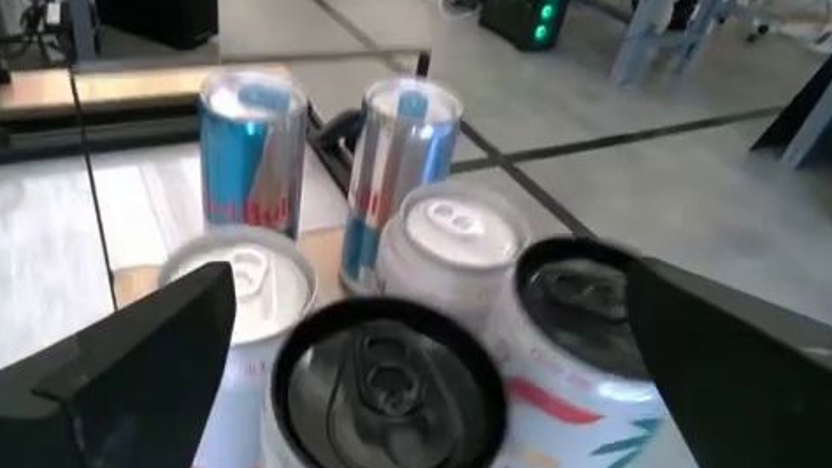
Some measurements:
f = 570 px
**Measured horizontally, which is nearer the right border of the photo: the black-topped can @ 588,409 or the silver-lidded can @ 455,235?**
The black-topped can.

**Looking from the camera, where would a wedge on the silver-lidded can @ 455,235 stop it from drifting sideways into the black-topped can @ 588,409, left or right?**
Right.

